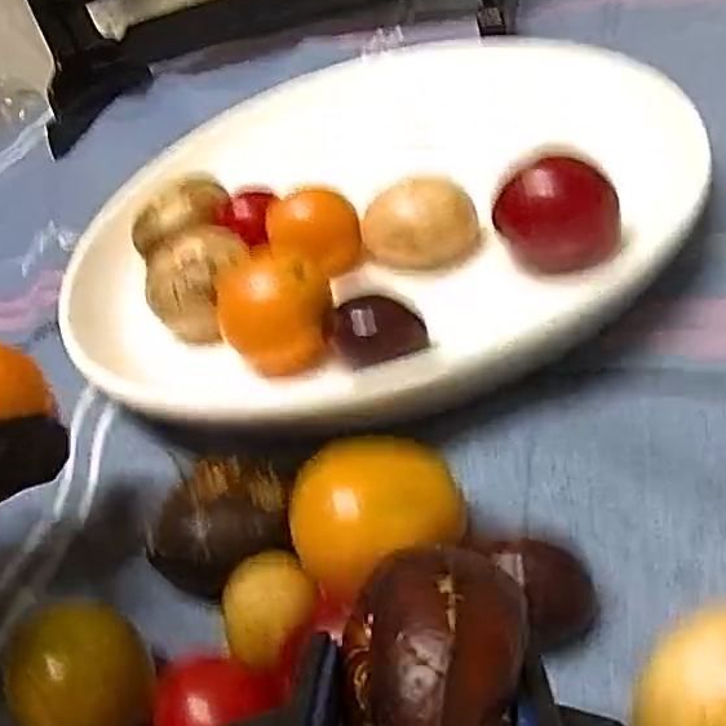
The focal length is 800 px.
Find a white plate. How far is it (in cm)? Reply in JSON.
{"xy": [452, 109], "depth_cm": 35.4}
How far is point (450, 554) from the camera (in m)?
0.111
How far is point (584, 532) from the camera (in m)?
0.193
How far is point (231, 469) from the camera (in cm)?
21.1
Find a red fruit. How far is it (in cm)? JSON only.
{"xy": [561, 215], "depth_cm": 23.8}
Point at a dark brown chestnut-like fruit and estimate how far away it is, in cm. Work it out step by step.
Pixel: (438, 628)
Edges: (349, 696), (514, 696)
Apparent size = 514 − 349 = 165 px
True size ≈ 2.1 cm
Distance from the camera = focal length × true size / apparent size = 800 × 2.1 / 165 = 10.2 cm
